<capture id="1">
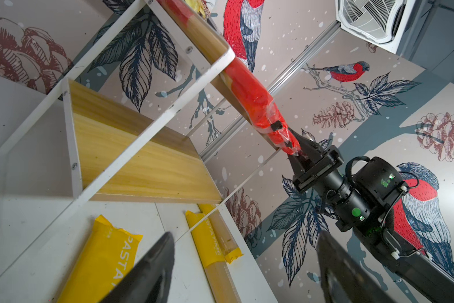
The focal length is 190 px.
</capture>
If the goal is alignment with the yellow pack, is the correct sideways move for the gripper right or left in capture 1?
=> Left.
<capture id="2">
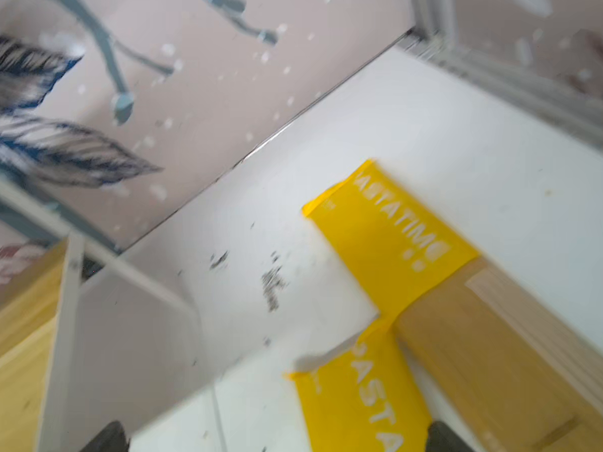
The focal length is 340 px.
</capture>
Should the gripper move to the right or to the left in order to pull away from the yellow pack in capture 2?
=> Left.
